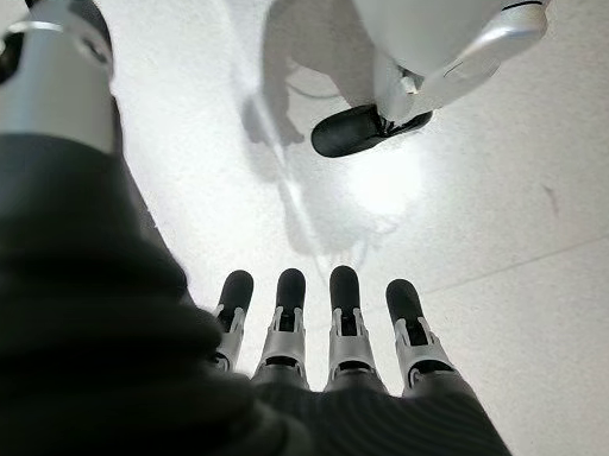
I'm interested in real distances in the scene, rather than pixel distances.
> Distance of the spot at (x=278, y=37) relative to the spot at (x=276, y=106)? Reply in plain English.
That's roughly 10.1cm.
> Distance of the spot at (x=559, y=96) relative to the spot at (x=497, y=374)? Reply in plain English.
That's roughly 49.3cm.
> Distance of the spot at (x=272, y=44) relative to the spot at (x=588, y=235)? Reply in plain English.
That's roughly 62.7cm.
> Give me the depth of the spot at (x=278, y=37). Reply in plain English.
The camera is 55.9cm from the spot at (x=278, y=37).
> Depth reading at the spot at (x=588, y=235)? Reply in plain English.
I'd say 67.2cm.
